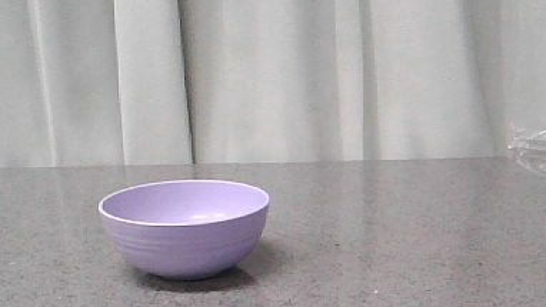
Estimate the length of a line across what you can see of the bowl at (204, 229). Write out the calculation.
Real size ≈ 11.6 cm
Opposite edges: (106, 229), (262, 229)
Size in the image = 262 - 106 = 156 px
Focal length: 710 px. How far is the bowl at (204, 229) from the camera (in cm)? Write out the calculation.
Distance = focal length · real size / size in the image = 710 · 11.6 / 156 = 52.8 cm
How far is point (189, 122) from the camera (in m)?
0.969
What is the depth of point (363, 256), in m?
0.601
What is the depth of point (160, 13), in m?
0.912
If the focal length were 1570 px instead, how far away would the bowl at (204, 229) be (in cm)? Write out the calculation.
Distance = focal length · real size / size in the image = 1570 · 11.6 / 156 = 116.7 cm
